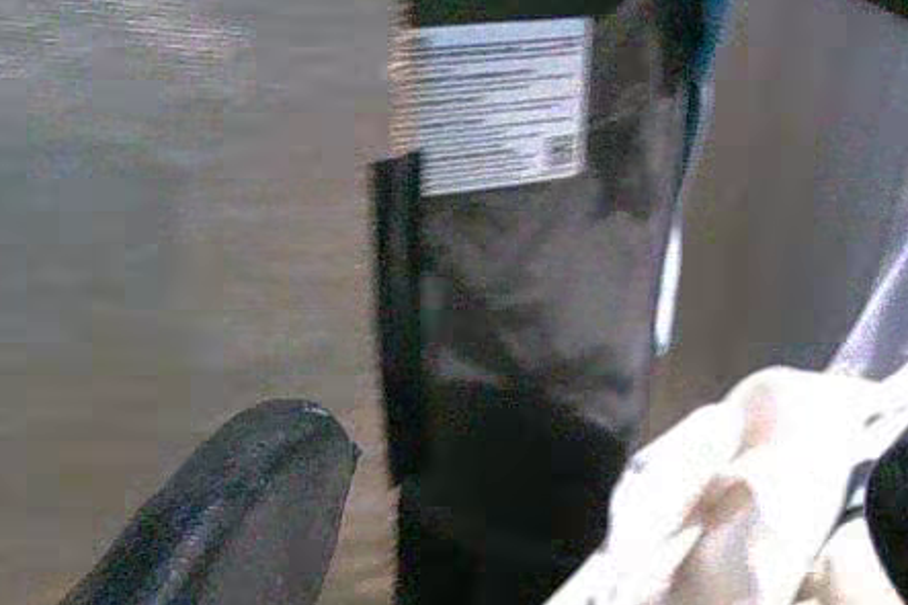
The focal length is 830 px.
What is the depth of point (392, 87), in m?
0.222
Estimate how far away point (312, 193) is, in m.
0.231
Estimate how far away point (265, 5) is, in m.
0.203
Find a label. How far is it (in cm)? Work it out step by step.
Position in the image: (497, 105)
Edges: (496, 24), (506, 187)
Size in pixels = √((506 - 496)² + (187 - 24)²) = 163 px
Physical size ≈ 4.7 cm
Distance = focal length · physical size / size in pixels = 830 · 4.7 / 163 = 23.9 cm
